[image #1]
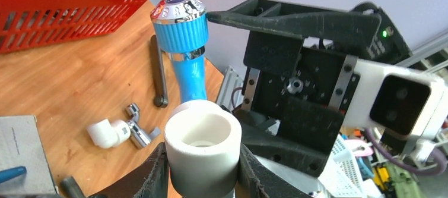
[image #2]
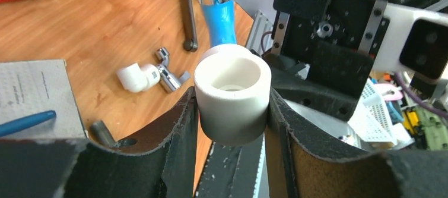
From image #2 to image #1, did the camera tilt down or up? up
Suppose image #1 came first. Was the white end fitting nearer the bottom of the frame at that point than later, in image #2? yes
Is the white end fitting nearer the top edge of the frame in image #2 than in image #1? yes
